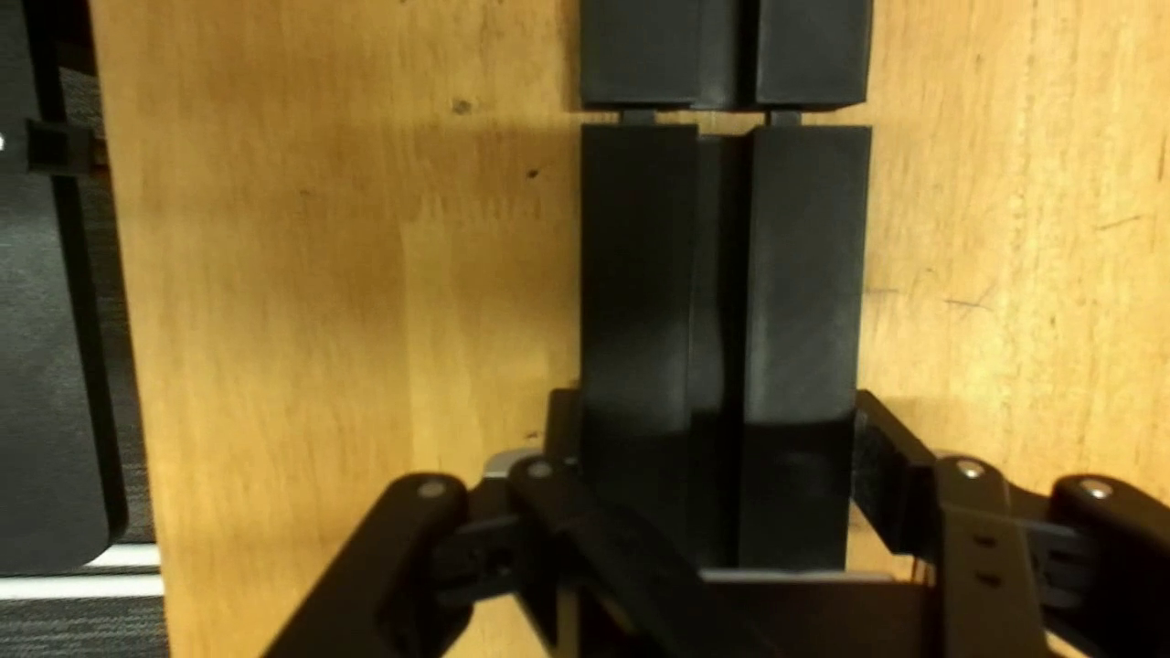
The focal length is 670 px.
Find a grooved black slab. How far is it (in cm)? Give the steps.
Pixel: (810, 176)
Edge pixels: (747, 345), (857, 348)
Size in the image = √((857 − 747)² + (348 − 345)²) = 110 px
True size ≈ 2.6 cm
Distance = focal length × true size / size in the image = 670 × 2.6 / 110 = 15.8 cm
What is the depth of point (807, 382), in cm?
15.4
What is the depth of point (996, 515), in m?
0.100
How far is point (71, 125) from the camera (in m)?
0.240
